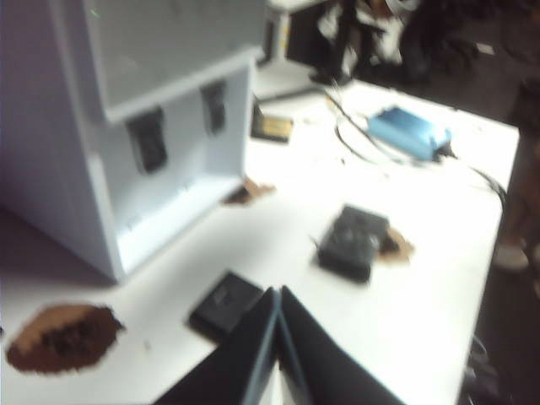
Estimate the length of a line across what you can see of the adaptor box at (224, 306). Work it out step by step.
Actual span ≈ 7.1 cm
Edges: (202, 333), (246, 280)
Apparent span = √((246 - 202)² + (333 - 280)²) = 69 px
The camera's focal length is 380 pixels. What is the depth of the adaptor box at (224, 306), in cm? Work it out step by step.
Distance from the camera = focal length · actual span / apparent span = 380 · 7.1 / 69 = 39.1 cm
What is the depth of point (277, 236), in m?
0.519
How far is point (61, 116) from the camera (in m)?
0.298
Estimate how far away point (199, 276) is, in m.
0.456
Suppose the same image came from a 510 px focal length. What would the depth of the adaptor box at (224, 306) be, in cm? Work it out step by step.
Distance from the camera = focal length · actual span / apparent span = 510 · 7.1 / 69 = 52.5 cm
